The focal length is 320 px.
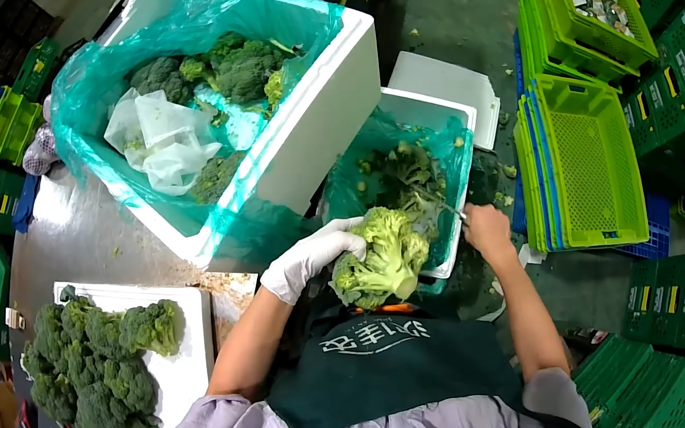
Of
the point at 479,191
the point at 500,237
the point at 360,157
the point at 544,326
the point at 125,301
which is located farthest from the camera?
the point at 479,191

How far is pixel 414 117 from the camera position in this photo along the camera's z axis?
1.092 metres

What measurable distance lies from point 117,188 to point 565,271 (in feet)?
5.042

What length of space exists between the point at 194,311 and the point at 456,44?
1659mm

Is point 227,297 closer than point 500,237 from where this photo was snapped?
No

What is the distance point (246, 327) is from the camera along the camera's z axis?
1.186ft

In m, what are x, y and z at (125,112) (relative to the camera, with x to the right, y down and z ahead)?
(-0.412, -0.200, 0.489)

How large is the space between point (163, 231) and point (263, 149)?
16.6cm

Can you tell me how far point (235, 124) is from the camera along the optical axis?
595 mm

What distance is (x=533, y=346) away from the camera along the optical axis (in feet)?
1.134

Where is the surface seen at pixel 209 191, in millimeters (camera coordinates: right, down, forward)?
(-199, -35, 455)

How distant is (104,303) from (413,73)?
1466 mm

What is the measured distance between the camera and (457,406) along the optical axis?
231mm

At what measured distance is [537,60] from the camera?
1.015 m

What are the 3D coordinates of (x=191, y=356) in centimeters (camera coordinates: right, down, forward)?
(-29.5, 27.8, 53.4)

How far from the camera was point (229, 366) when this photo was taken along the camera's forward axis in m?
0.341

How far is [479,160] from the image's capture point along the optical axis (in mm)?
1306

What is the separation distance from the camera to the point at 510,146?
1.303 meters

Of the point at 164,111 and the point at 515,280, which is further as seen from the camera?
the point at 164,111

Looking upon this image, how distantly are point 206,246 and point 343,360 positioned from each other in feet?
0.668

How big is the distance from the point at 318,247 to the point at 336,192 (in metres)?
0.558

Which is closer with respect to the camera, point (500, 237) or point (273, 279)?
point (273, 279)

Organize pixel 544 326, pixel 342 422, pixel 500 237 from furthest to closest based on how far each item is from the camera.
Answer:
pixel 500 237, pixel 544 326, pixel 342 422
